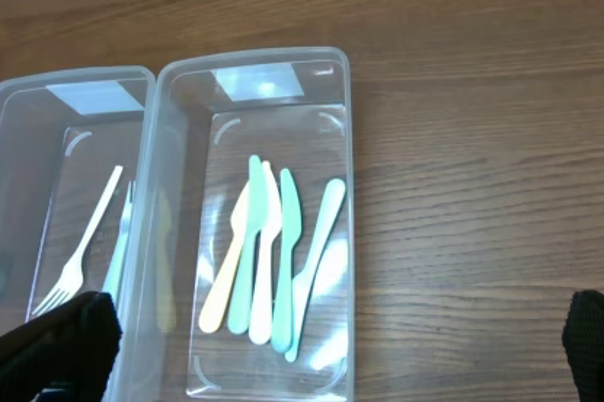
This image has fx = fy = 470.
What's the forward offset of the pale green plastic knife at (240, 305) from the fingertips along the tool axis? Close to 10.7 inches.
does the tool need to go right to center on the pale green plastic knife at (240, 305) no
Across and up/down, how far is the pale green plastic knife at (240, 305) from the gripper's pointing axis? You'd move 3.6 inches left and 10.3 inches down.
